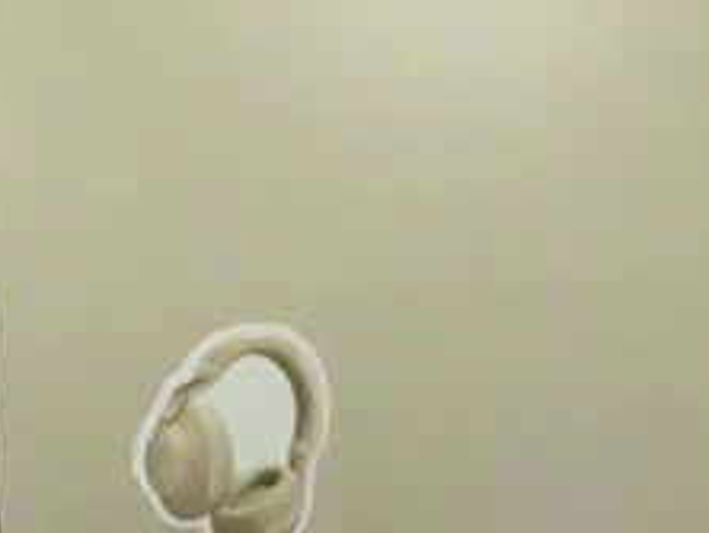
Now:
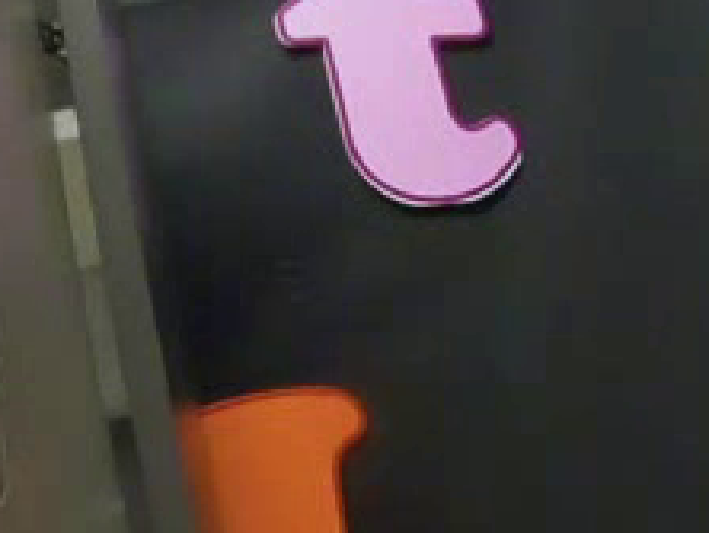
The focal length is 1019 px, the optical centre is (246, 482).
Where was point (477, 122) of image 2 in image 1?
out of view
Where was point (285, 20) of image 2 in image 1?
out of view
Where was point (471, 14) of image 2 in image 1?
out of view
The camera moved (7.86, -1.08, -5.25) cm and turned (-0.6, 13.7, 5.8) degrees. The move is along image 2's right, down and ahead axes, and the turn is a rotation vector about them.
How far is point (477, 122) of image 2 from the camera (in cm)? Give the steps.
In image 1: out of view, so can't triangulate
Depth ≈ 78.6 cm
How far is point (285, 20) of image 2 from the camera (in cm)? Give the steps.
In image 1: out of view, so can't triangulate
Depth ≈ 78.2 cm
